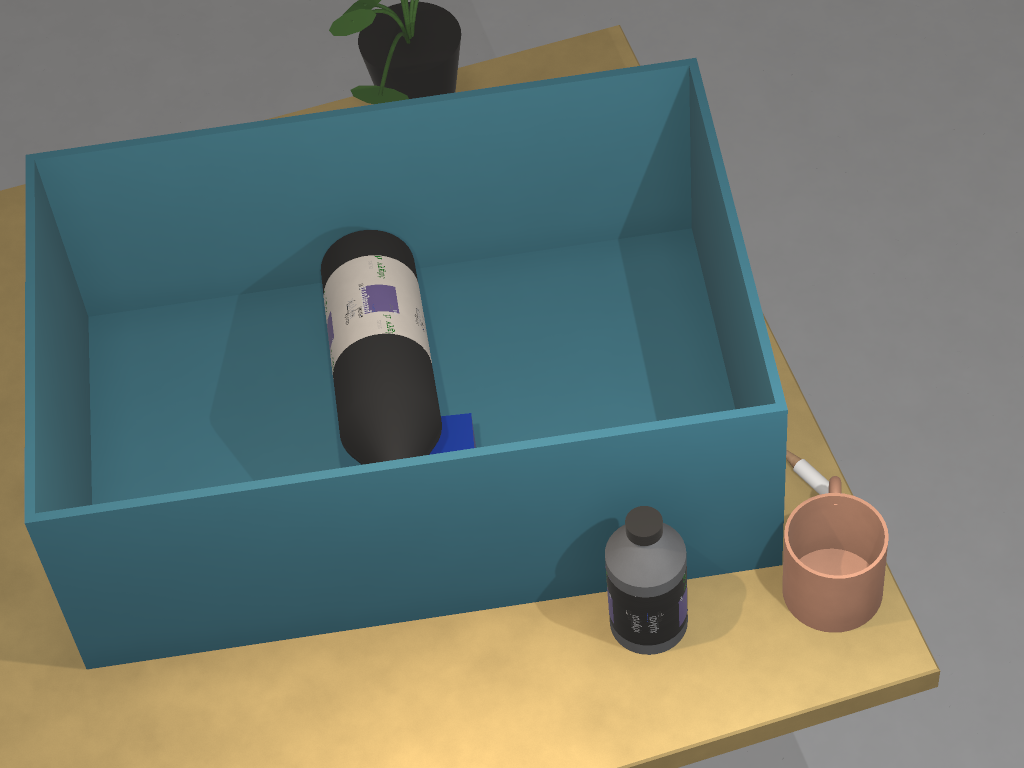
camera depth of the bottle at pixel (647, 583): 183 centimeters
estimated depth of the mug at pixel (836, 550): 196 centimeters
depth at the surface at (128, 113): 346 centimeters
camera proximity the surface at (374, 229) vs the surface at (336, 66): the surface at (374, 229)
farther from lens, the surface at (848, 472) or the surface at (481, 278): the surface at (848, 472)
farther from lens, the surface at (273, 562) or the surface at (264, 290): the surface at (264, 290)
